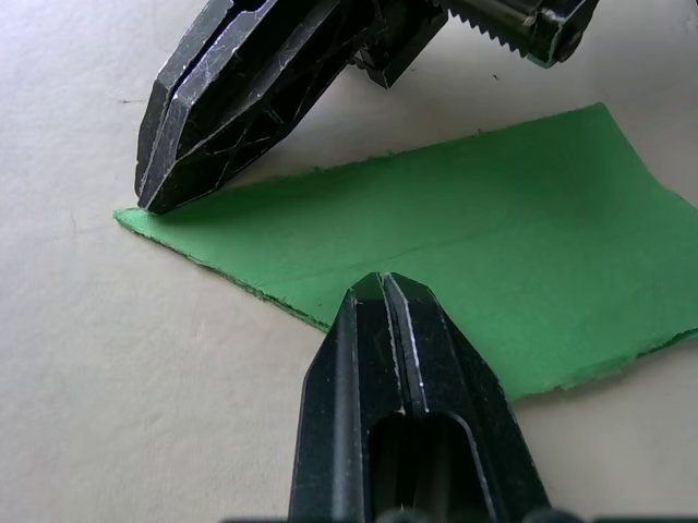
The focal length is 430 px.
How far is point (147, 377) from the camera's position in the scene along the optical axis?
92mm

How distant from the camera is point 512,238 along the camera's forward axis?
11.3 centimetres

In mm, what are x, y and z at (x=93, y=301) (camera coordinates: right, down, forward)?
(-59, 9, 98)

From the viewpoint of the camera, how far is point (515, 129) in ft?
0.410

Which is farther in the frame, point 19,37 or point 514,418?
point 19,37

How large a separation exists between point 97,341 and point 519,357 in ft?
0.311

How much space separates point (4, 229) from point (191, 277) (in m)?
0.047

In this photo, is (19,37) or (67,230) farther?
(19,37)

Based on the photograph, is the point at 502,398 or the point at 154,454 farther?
the point at 154,454

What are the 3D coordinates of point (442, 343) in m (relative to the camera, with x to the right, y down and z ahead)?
(0.015, 0.013, 0.067)

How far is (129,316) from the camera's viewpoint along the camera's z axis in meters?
0.097

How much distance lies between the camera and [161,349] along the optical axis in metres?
0.095

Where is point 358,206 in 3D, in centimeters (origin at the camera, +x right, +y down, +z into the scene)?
(0.2, -1.4, 11.3)

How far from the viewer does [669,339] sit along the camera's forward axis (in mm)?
102

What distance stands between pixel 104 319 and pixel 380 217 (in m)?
0.070

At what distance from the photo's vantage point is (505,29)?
97mm

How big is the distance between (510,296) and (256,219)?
67 millimetres

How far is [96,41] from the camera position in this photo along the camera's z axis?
13.1 cm

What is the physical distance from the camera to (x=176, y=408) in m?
0.090

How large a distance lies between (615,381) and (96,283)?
4.90 inches

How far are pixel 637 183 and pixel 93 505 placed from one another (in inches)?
6.13

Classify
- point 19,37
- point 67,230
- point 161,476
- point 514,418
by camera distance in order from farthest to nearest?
point 19,37 → point 67,230 → point 161,476 → point 514,418

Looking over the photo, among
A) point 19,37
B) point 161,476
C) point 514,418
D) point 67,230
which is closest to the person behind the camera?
point 514,418
